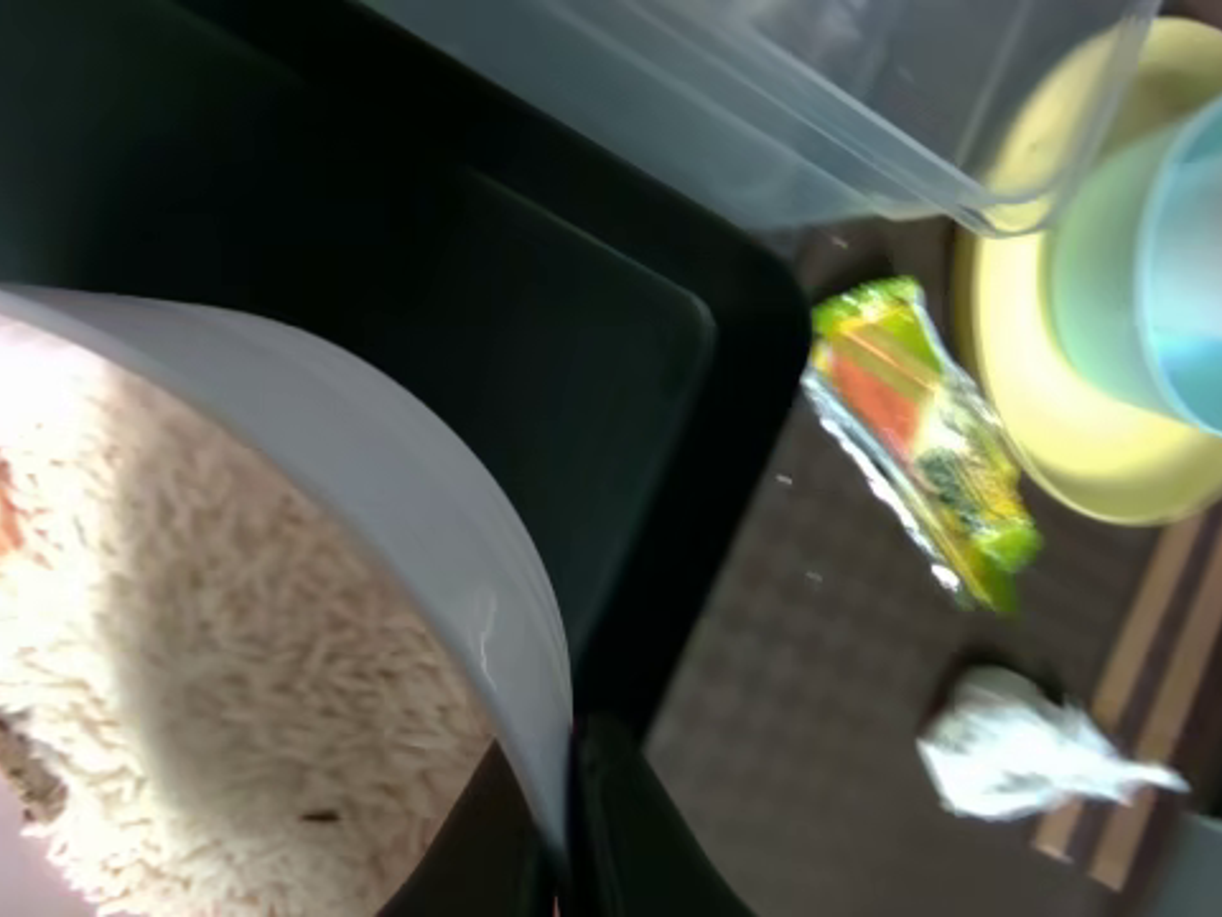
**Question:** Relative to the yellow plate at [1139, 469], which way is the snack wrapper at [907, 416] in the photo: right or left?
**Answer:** left

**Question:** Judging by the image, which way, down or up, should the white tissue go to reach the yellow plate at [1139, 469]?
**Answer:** up

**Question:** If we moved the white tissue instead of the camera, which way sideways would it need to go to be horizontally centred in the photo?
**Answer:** left

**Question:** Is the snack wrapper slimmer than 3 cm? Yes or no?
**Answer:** no

